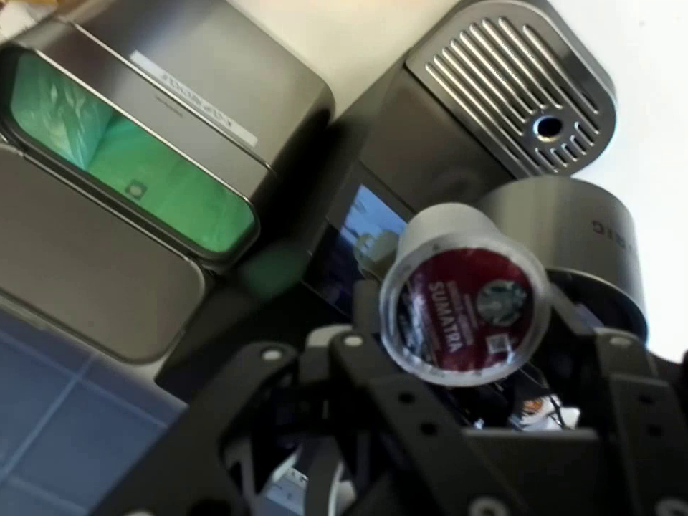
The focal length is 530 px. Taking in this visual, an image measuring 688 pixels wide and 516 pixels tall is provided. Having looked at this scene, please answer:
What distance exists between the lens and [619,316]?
0.991ft

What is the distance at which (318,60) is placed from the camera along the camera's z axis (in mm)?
559

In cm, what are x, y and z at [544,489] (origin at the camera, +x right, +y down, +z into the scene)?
(3.2, 3.6, 8.2)

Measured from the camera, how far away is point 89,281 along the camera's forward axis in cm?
46.1

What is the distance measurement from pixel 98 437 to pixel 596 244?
48.6 cm

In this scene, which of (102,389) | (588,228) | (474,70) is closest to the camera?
(588,228)

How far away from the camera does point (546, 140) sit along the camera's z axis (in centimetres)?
50.8

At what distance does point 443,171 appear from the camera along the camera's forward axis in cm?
46.7

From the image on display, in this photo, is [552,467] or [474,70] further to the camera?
[474,70]

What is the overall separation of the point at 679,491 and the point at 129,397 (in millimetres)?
558

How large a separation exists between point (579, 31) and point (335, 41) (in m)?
0.231

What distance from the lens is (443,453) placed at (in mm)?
80

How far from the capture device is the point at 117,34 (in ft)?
1.431

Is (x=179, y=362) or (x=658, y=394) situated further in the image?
(x=179, y=362)

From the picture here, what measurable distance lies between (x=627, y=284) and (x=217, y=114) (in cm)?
34.2

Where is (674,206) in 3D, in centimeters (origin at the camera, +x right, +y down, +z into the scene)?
(35.7, -5.5, 56.0)

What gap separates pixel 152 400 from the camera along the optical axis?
1.829ft

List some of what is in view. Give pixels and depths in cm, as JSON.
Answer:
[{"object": "capsule", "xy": [459, 309], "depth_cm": 14.8}]
